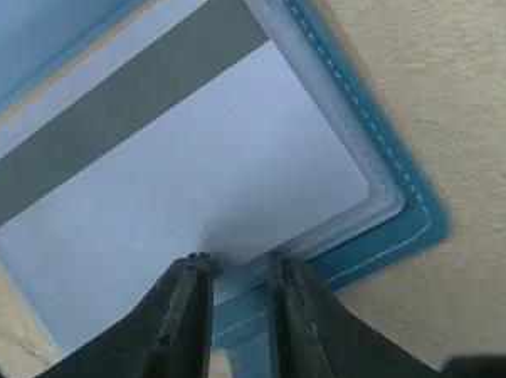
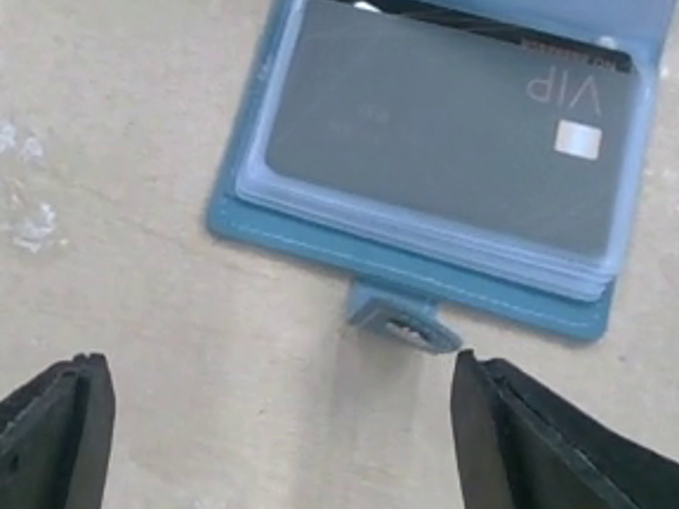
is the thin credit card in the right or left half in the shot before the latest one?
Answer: left
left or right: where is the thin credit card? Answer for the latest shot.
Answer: right
